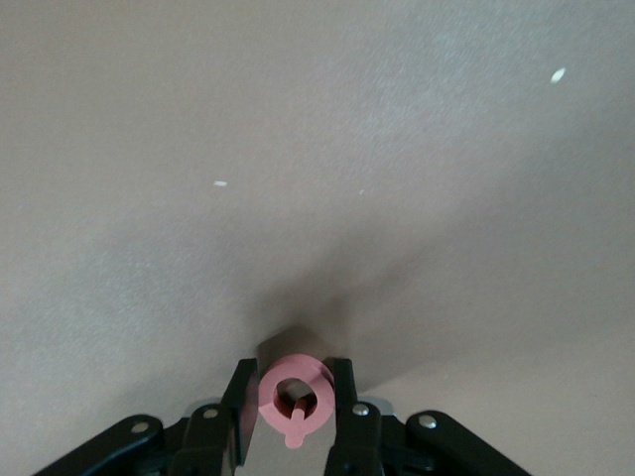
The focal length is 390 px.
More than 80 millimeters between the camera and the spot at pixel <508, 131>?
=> Yes
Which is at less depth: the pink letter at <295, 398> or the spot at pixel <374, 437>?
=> The spot at pixel <374, 437>
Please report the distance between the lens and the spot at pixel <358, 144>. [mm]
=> 149 millimeters
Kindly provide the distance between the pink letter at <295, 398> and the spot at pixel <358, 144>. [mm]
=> 109 millimeters
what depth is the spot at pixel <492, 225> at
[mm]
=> 151 millimeters
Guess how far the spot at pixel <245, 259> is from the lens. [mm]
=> 158 millimeters
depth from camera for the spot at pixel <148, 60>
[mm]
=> 148 millimeters
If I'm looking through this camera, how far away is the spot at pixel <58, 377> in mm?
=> 171 millimeters
